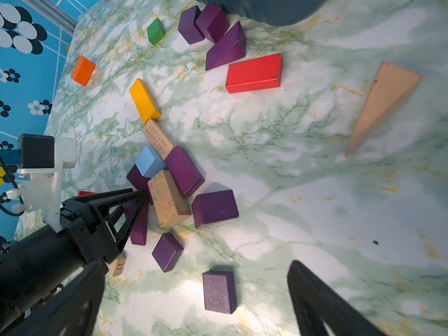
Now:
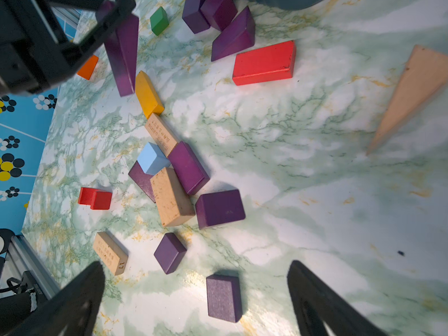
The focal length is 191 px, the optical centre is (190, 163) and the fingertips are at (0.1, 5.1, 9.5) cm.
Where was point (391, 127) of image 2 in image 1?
[363, 131]
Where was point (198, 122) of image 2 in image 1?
[193, 127]
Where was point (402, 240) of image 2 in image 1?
[376, 230]
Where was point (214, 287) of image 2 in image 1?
[210, 282]
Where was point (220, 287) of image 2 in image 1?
[216, 282]
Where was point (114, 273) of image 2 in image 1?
[111, 274]
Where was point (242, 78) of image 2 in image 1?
[234, 86]
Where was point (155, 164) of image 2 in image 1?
[153, 167]
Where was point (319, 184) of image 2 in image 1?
[305, 182]
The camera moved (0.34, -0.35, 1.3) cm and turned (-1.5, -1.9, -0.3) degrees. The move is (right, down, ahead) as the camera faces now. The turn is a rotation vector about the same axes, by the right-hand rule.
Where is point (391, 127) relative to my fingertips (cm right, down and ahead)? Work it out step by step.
In image 1: (363, 131)
Lens distortion: small
Without the rotation = (363, 131) rotated by (1.5, 1.9, 0.3) degrees = (376, 126)
Parallax in x = 376 - 391 = -15 px
Pixels from centre = 376 - 190 = 186 px
Depth = (focal length × move right - pixels from centre × move ahead) / parallax = (191 × 0.34 - 186 × 1.3) / (-15) = (64.94 - 241.8) / (-15) = -176.86 / (-15) = 11.8 cm
Right of the camera = (x - centre x) × depth / focal length = (391 - 190) × 11.8 / 191 = 12.4 cm
Down from the camera = (y - centre y) × depth / focal length = (127 - 163) × 11.8 / 191 = -2.2 cm
Offset = (right, down, depth) - fingertips = (12.4, -2.2, 11.8) - (0.1, 5.1, 9.5) = (12.3, -7.3, 2.3) cm
If I closed now, would that point be between the fingertips? no
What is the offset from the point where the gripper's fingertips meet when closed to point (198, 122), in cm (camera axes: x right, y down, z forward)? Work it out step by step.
In image 1: (193, 127)
Lens distortion: small
Without the rotation = (193, 127) rotated by (1.5, 1.9, 0.3) degrees = (200, 122)
Parallax in x = 200 - 198 = 2 px, too small to triangulate
Estimated depth ≈ 24.7 cm
Right of the camera ≈ 1.1 cm
Down from the camera ≈ -5.0 cm
Offset = (right, down, depth) - fingertips = (1.1, -5.0, 24.7) - (0.1, 5.1, 9.5) = (1.0, -10.1, 15.2) cm
If I closed now, would that point be between the fingertips? no
